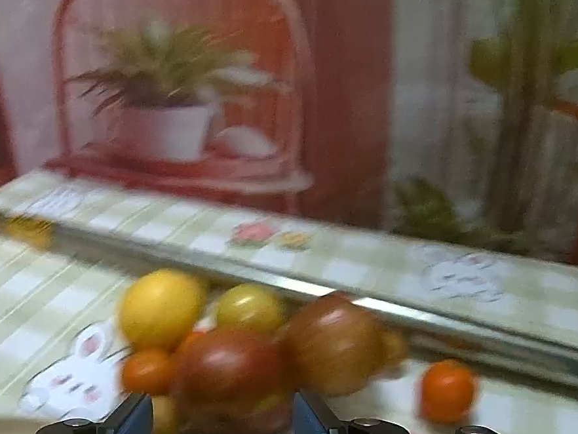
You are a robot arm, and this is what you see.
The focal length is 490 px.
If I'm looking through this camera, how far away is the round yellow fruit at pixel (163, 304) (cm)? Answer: 34.7
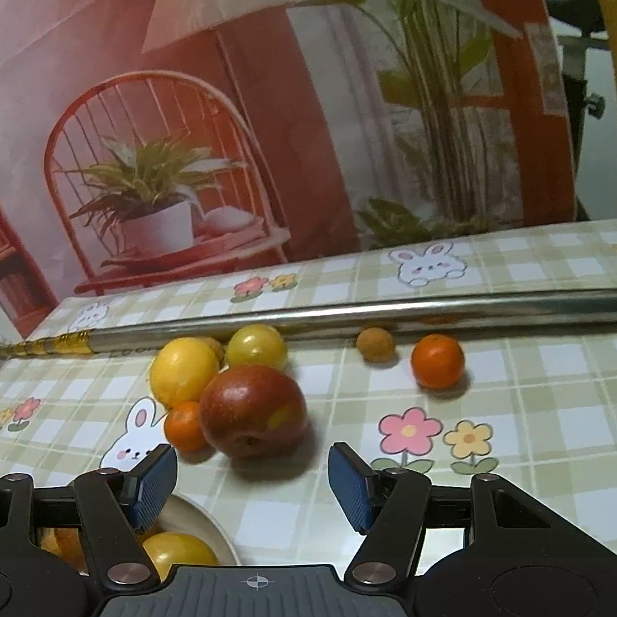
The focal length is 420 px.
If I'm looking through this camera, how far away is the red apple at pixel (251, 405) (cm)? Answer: 27.0
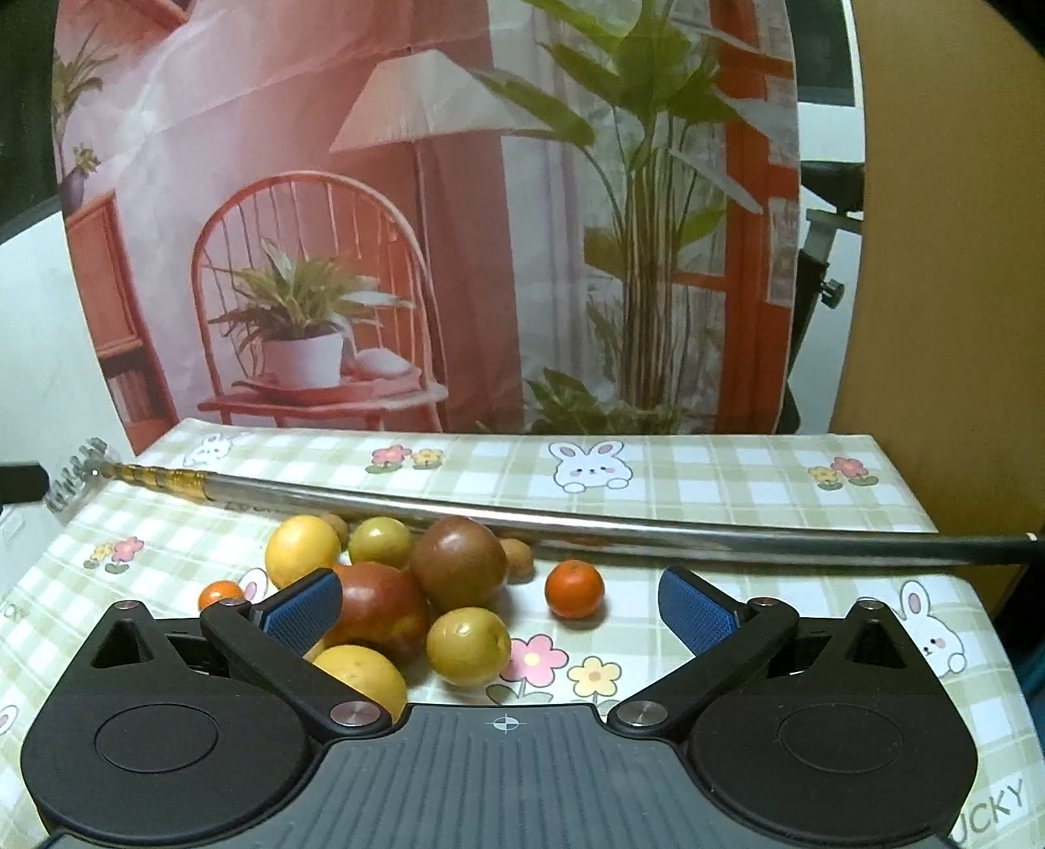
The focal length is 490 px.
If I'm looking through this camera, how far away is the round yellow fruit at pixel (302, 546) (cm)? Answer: 34.8
